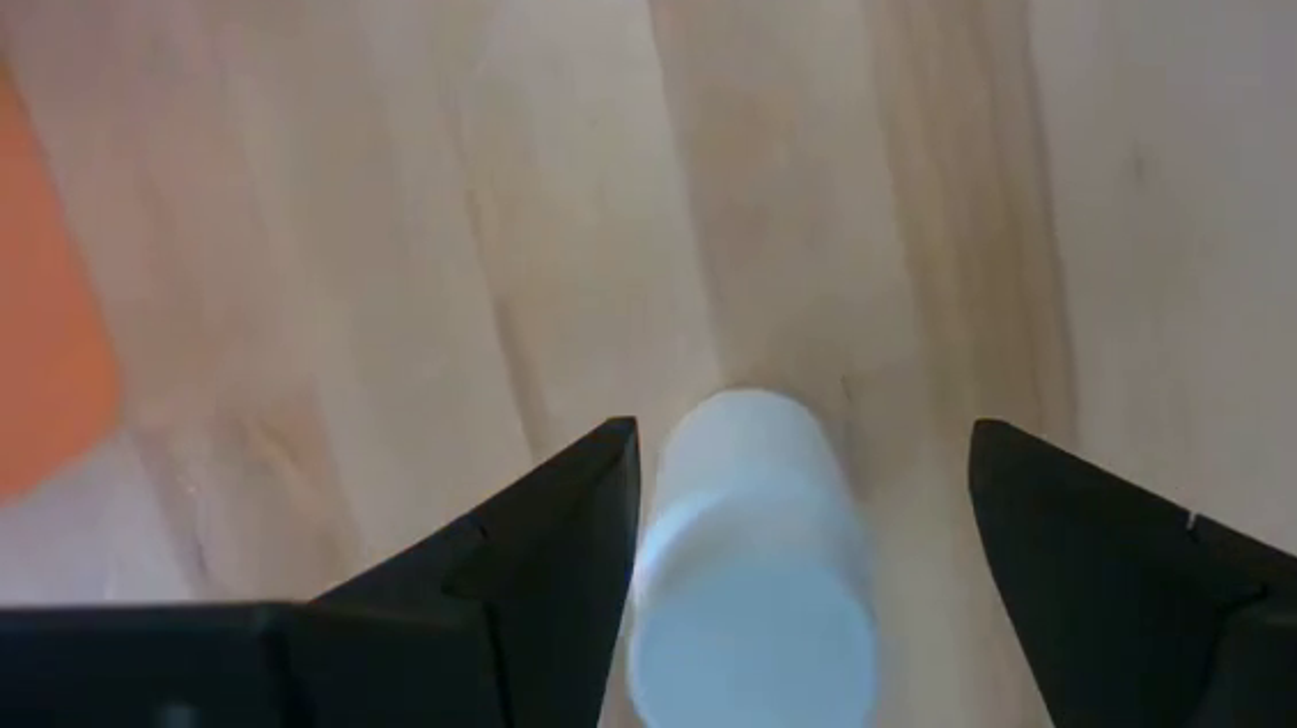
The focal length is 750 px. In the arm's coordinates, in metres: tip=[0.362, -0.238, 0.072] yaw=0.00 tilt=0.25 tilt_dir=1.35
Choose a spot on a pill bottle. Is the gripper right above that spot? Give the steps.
Pill bottle: at (754, 556)
Where the gripper would land: (764, 363)
Error right in the image ≈ -0.008 m
Error up in the image ≈ -0.020 m
Image right, in the arm's axes = (cos(yaw), sin(yaw)) = (cos(0.00), sin(0.00)) = (1.000, 0.000)
Image up, in the arm's axes = (-sin(yaw), cos(yaw)) = (0.000, 1.000)
Move = error right × image right + error up × image up = -0.008 × (1.000, 0.000) + (-0.020) × (0.000, 1.000) = (-0.008, -0.020) m
Target = tip + move = (0.362, -0.238) + (-0.008, -0.020) = (0.354, -0.258) m
Length of the move = √((-0.008)² + (-0.020)²) = 0.022 m
Lined up (within 0.02 m)? 0.022 ≥ 0.02, so no
